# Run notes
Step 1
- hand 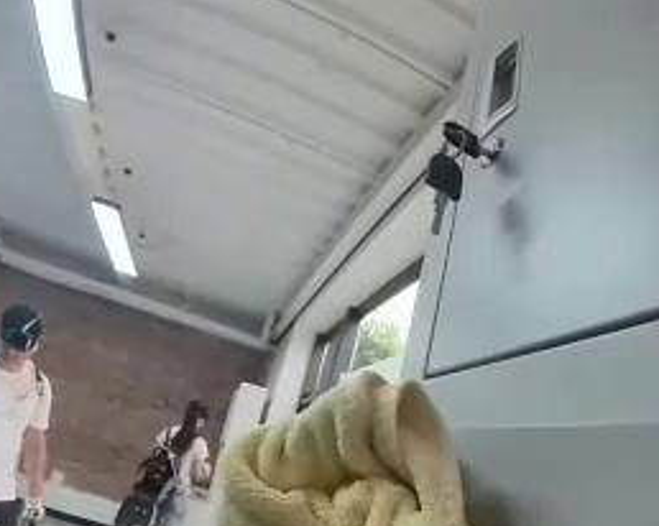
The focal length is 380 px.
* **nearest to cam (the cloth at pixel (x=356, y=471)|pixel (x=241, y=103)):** the cloth at pixel (x=356, y=471)
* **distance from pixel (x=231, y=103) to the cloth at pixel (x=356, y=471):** 230.6 centimeters
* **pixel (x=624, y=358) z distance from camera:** 8.6 centimeters
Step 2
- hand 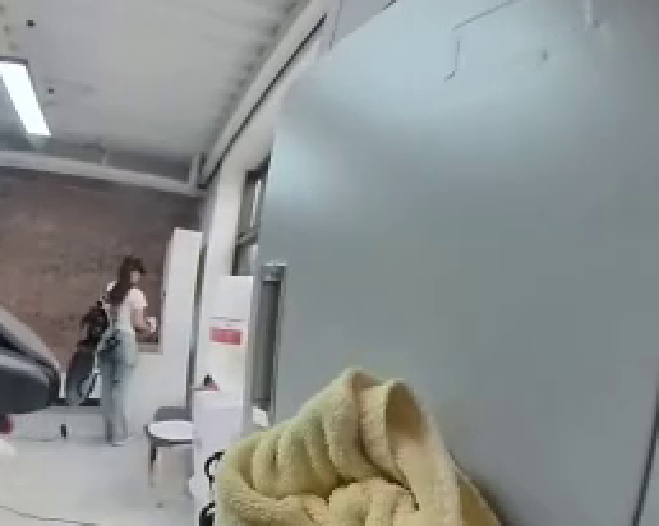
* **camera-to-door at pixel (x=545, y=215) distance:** 10.4 centimeters
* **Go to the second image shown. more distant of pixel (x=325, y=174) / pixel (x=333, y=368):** pixel (x=325, y=174)
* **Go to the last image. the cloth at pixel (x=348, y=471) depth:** 10.0 centimeters
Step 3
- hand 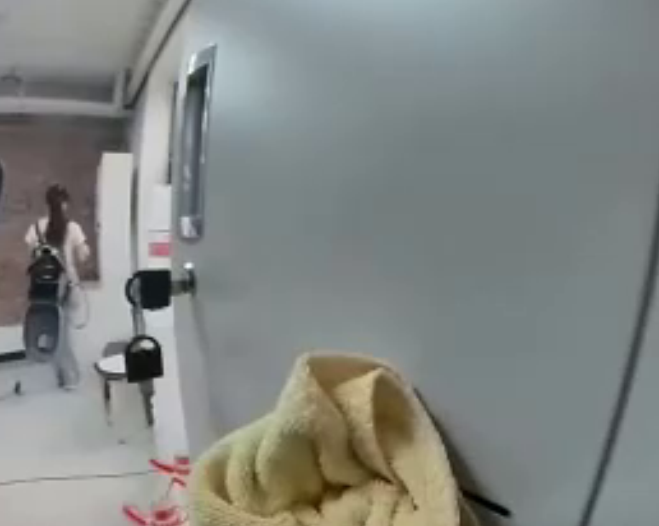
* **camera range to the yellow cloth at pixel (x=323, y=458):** 10.5 centimeters
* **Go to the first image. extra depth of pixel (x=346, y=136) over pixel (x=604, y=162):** 200.6 centimeters
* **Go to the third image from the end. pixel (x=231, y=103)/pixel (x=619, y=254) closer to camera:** pixel (x=619, y=254)
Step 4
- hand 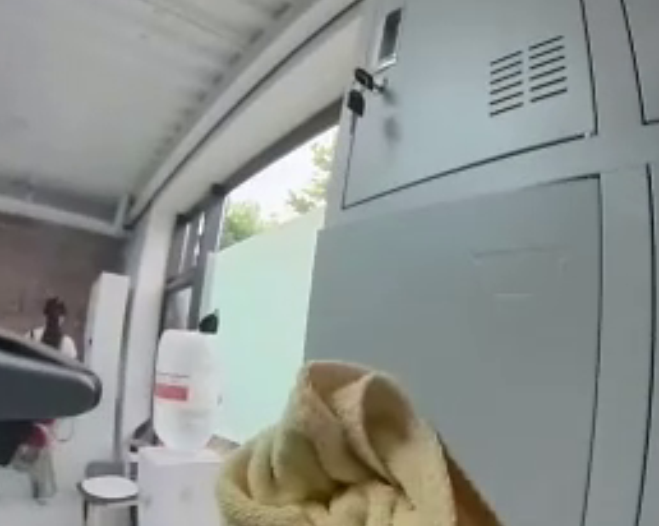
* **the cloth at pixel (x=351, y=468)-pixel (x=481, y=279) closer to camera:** the cloth at pixel (x=351, y=468)
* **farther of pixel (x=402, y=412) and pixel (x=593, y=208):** pixel (x=593, y=208)
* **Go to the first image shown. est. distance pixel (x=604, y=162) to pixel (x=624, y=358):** 8.7 centimeters
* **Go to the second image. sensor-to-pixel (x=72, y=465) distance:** 259.8 centimeters
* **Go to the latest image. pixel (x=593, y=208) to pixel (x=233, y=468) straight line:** 24.0 centimeters
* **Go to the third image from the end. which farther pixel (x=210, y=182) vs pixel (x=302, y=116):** pixel (x=210, y=182)
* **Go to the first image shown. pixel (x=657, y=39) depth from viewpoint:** 12.5 centimeters
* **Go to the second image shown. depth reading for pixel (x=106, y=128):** 393.3 centimeters
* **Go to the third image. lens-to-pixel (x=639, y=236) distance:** 5.6 centimeters
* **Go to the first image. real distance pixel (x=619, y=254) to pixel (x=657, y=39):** 11.0 centimeters
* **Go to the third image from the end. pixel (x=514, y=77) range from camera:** 12.8 centimeters
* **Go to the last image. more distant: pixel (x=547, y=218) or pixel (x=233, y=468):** pixel (x=547, y=218)
